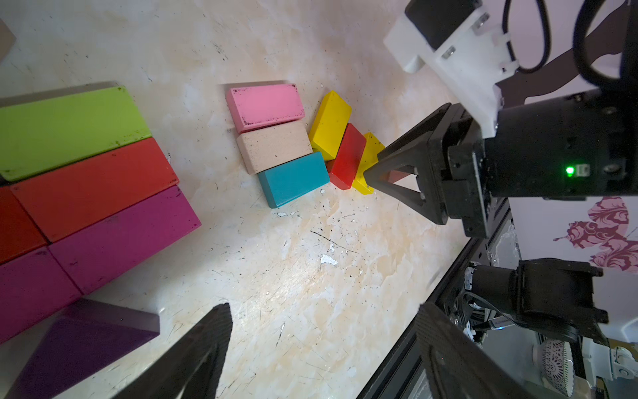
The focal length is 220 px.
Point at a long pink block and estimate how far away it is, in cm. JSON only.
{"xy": [98, 252], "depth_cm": 11.5}
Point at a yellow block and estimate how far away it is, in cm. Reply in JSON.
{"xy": [333, 115], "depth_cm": 22.1}
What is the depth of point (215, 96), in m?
0.171
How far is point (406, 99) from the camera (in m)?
0.337
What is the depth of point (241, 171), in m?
0.179
